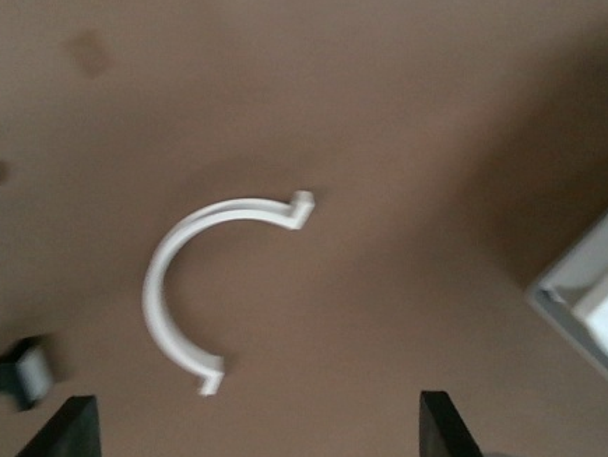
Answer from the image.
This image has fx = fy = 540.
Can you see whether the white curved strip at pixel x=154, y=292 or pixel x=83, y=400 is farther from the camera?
The white curved strip at pixel x=154, y=292

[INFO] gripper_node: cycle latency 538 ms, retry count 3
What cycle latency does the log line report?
538 ms

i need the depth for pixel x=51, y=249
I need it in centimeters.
~43.0 cm

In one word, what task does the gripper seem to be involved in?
Picking

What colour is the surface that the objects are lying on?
The surface is brown.

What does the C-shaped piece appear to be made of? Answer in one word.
Plastic

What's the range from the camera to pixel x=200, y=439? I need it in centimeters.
~52.3 cm

